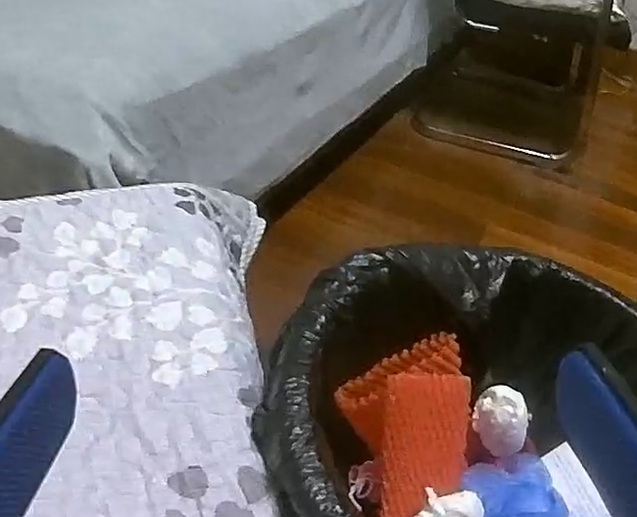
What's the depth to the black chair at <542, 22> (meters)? 1.377 m
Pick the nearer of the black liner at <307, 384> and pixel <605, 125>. the black liner at <307, 384>
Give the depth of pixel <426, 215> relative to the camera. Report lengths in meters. 1.407 m
